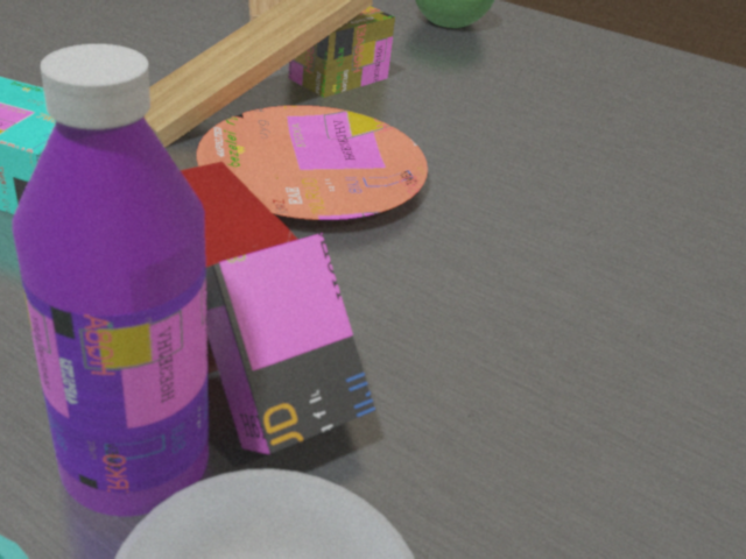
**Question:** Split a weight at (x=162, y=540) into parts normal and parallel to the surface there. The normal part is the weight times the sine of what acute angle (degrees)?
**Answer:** 25°

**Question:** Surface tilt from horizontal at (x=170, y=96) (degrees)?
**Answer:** 19°

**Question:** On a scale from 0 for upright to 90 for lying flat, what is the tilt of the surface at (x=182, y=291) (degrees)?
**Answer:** 1°

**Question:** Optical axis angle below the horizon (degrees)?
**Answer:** 37°

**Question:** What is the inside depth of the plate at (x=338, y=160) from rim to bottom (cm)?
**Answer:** 0.9 cm

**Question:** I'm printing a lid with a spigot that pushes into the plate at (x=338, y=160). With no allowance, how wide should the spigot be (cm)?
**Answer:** 14.5 cm

